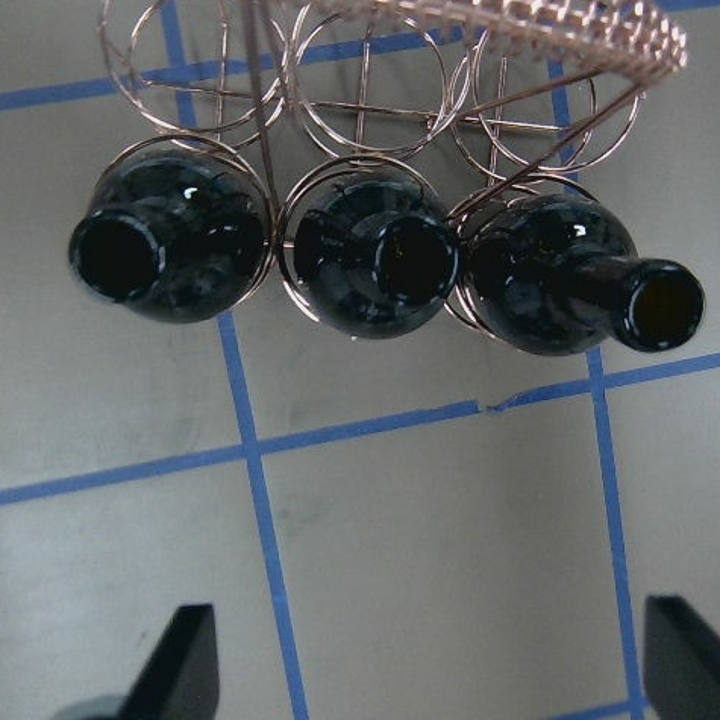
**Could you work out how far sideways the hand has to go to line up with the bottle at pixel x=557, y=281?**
Roughly 59 millimetres right.

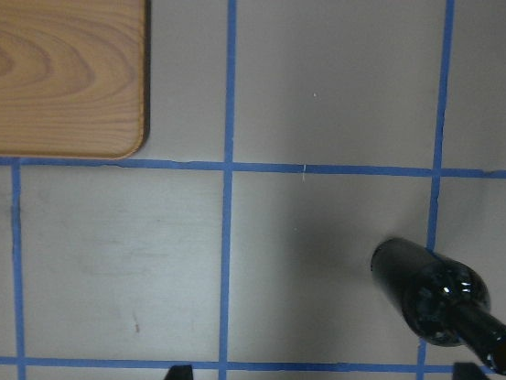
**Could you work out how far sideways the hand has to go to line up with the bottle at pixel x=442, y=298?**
Roughly 108 millimetres right.

